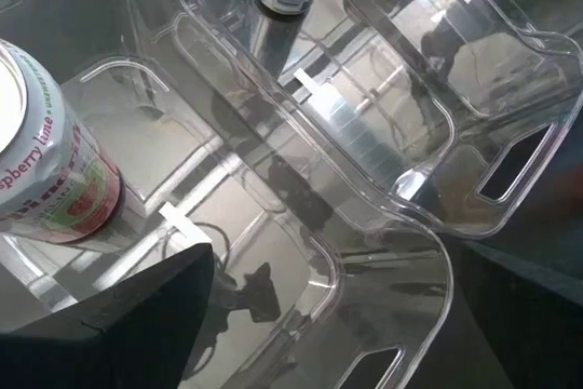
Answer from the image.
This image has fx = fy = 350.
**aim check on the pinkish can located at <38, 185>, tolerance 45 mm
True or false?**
false

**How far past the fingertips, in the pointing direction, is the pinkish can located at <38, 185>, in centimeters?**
Close to 1.6 cm.

